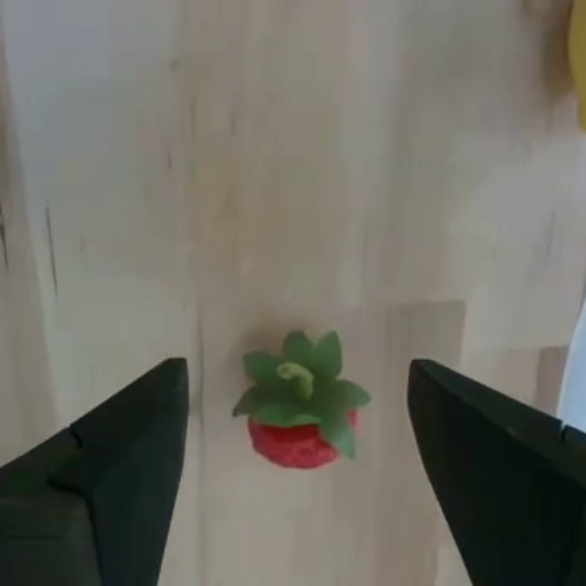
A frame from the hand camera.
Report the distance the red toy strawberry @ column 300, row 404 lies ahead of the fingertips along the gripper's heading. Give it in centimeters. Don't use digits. three centimetres
